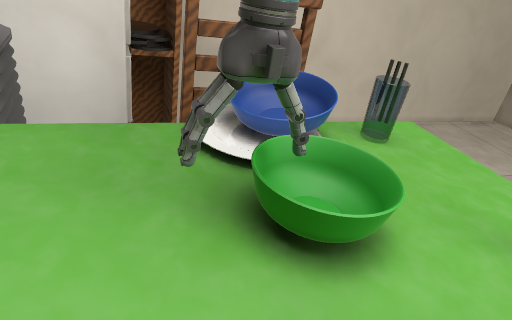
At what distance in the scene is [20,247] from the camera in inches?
15.07

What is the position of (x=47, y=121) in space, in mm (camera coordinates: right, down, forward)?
(-811, -150, 1397)

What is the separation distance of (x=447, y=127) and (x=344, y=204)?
3372mm

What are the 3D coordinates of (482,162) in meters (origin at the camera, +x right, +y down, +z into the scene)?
(1.773, 0.020, 2.813)

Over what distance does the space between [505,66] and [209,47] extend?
9.562 feet

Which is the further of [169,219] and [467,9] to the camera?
[467,9]

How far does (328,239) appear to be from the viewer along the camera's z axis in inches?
16.36

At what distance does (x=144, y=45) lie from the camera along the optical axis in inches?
70.26

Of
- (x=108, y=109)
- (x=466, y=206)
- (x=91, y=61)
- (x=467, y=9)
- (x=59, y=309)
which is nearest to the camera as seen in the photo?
(x=59, y=309)

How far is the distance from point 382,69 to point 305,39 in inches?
77.28

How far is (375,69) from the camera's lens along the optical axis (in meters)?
2.941

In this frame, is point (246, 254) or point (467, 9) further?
point (467, 9)

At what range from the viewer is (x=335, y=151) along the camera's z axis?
1.818ft

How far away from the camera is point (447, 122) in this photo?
3.550m

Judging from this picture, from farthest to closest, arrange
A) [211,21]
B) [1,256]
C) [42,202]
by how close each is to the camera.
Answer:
[211,21]
[42,202]
[1,256]

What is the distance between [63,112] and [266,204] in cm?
125.2

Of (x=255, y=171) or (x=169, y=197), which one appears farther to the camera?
(x=169, y=197)

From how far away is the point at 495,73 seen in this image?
345.5 centimetres

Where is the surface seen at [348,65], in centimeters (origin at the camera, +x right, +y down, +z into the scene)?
(72.9, -74.4, 283.1)

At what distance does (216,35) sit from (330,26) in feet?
5.630

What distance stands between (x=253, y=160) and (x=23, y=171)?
0.323m

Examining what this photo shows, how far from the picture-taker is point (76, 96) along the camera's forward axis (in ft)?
4.552

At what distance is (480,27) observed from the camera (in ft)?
10.172
